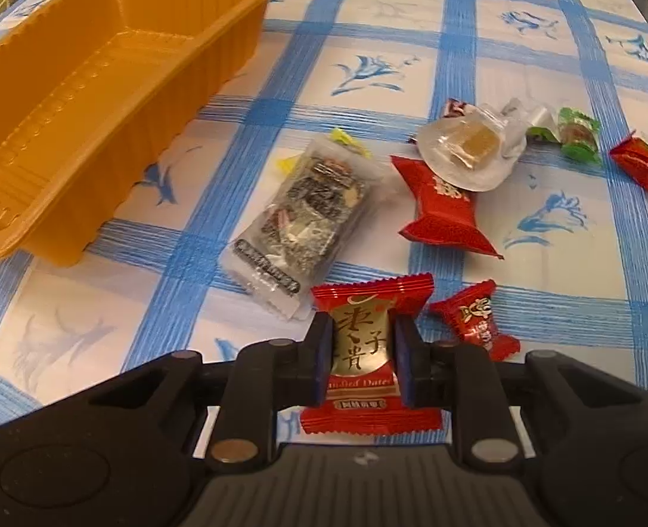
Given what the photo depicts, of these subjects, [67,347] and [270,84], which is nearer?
[67,347]

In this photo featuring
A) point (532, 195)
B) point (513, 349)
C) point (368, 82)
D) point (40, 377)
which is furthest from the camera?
point (368, 82)

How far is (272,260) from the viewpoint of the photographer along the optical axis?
19.2cm

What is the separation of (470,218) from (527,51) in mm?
202

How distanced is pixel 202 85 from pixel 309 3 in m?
0.16

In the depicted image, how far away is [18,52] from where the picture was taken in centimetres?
26.5

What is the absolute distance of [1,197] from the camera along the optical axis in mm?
249

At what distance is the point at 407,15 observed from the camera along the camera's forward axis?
0.32m

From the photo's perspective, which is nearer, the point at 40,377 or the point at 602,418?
the point at 602,418

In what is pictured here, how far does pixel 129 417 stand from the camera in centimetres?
6.9

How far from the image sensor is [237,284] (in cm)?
20.8

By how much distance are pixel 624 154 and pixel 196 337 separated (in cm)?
25.5

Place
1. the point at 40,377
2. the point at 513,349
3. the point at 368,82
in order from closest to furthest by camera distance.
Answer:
the point at 513,349 < the point at 40,377 < the point at 368,82

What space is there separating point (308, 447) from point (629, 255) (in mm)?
213

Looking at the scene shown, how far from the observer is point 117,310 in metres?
0.20

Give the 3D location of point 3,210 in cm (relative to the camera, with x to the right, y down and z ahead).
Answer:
(-21.9, -2.8, 24.2)

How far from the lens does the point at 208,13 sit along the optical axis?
1.008 ft

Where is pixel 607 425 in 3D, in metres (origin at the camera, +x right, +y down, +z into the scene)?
(0.046, 0.029, 0.060)

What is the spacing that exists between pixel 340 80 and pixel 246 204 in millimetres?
118

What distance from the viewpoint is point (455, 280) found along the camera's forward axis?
20.0cm

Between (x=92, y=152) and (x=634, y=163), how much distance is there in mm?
290

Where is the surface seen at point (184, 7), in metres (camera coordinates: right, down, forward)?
(-0.121, -0.207, 0.312)

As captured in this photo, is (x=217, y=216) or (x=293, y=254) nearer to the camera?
(x=293, y=254)
